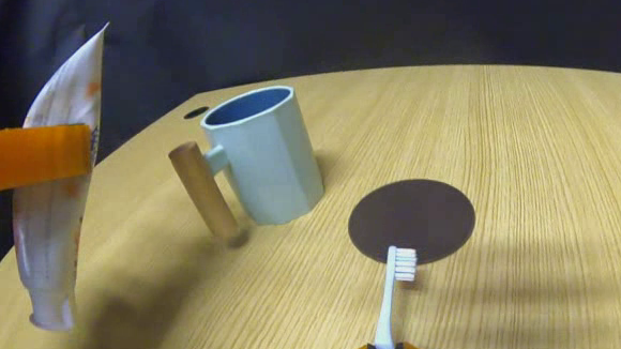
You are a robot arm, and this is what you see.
> What depth does the camera see the coaster near <412, 219> at (mm)? Just the number.
225
> I'd like the distance from the camera to the toothbrush near <385, 329>. (Unit: mm) Just the number.
138
> Say which is more distant from the camera: the spot at <360, 15> or the cup near <262, 154>.
spot at <360, 15>
> As seen in the photo, which lies farther from the camera: the spot at <587, 166> or the spot at <365, 61>?
spot at <365, 61>
